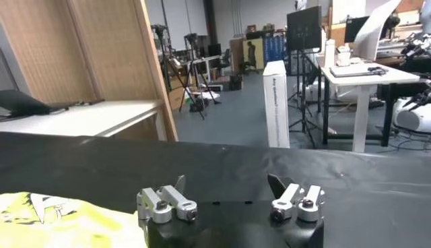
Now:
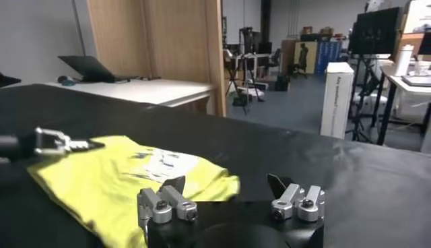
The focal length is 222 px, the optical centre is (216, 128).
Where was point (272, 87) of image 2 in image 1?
[226, 87]
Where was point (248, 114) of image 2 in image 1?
[206, 118]
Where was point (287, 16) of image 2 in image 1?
[229, 17]
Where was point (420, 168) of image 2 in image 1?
[333, 168]
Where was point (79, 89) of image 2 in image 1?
[6, 128]
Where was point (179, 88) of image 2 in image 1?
[123, 110]
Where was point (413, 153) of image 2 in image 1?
[330, 152]
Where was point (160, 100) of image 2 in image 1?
[100, 128]
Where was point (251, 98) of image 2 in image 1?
[207, 102]
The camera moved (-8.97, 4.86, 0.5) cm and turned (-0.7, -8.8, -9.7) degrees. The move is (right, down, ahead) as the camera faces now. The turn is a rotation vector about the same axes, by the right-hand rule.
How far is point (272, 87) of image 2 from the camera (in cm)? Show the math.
In image 1: (226, 87)
Lens distortion: small
Without the rotation = (226, 87) rotated by (0.7, 8.8, 9.7) degrees = (268, 89)
Disparity in x = 268 - 272 = -4 px, too small to triangulate
Estimated depth ≈ 510.9 cm
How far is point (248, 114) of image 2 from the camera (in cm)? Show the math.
In image 1: (206, 118)
Lens distortion: small
Without the rotation = (206, 118) rotated by (0.7, 8.8, 9.7) degrees = (242, 117)
Disparity in x = 242 - 248 = -6 px, too small to triangulate
Estimated depth ≈ 349.4 cm
